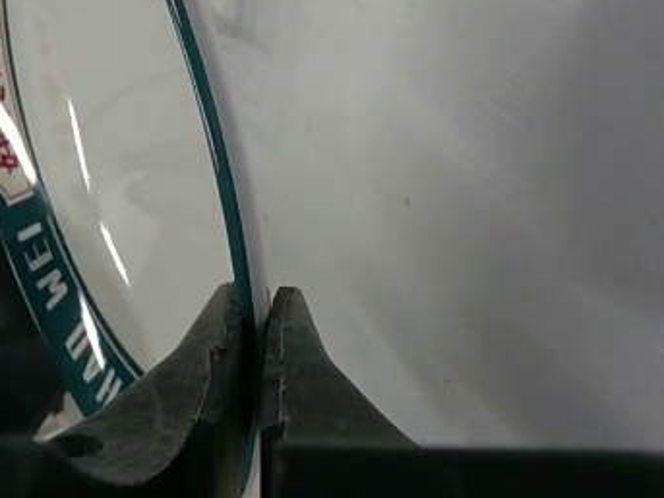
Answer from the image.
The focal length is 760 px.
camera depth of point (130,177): 9 inches
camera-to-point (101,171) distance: 10 inches
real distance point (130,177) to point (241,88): 9 inches
